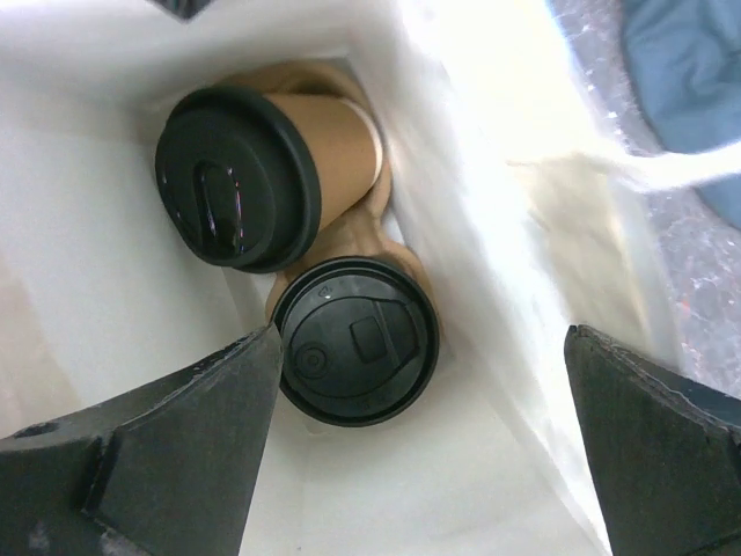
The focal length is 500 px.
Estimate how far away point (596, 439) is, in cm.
12.3
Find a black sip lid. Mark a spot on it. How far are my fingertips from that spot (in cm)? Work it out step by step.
Where the fingertips would meet: pixel (422, 336), depth ≈ 15.0 cm
Black sip lid: pixel (353, 317), depth ≈ 25.0 cm
Forward = object depth - fingertip depth = 25.0 - 15.0 = 10.0 cm
Right of the fingertips ≈ -3.6 cm
Down from the fingertips ≈ 0.2 cm
Total distance = sqrt(forward^2 + right^2 + down^2) = sqrt(10.0^2 + (-3.6)^2 + 0.2^2) = 10.6 cm
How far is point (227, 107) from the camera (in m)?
0.210
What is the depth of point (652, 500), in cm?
9.3
